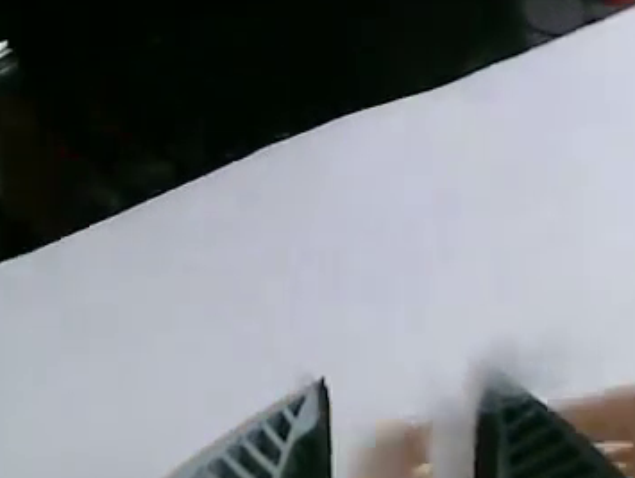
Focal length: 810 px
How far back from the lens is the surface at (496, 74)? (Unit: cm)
37.4
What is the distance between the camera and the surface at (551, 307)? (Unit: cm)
32.9
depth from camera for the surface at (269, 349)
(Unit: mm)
348
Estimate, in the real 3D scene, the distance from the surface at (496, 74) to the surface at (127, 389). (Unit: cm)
21.7
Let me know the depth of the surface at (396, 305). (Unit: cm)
34.4
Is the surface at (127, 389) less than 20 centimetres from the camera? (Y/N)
N
